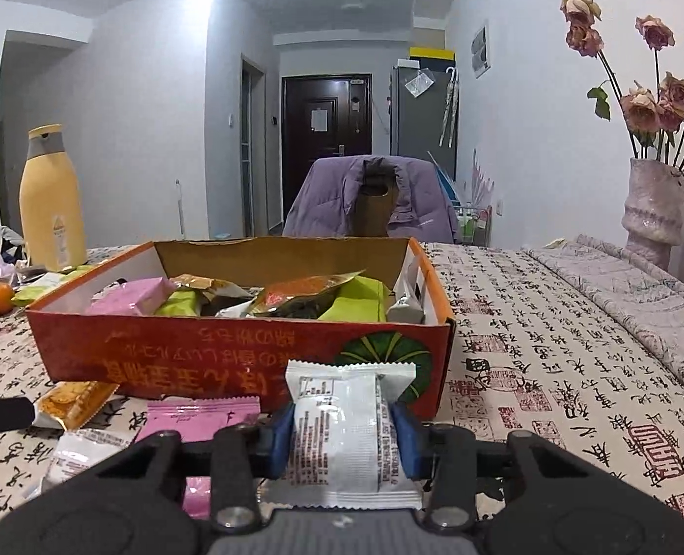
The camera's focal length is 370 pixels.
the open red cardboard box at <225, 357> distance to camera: 0.208 m
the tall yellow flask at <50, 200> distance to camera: 0.530 m
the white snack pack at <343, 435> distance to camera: 0.115 m
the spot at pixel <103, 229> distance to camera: 2.814 m
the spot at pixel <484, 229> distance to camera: 1.997 m
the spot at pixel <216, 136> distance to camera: 2.794 m
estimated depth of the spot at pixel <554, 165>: 1.158 m
